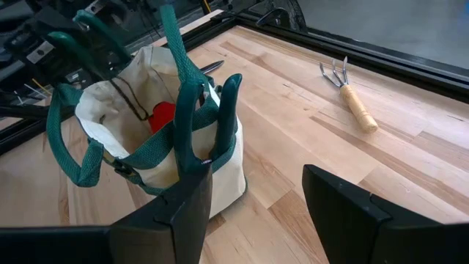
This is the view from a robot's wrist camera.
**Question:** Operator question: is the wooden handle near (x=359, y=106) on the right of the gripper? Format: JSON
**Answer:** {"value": true}

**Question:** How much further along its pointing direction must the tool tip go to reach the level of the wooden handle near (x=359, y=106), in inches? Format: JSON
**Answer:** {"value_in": 8.1}

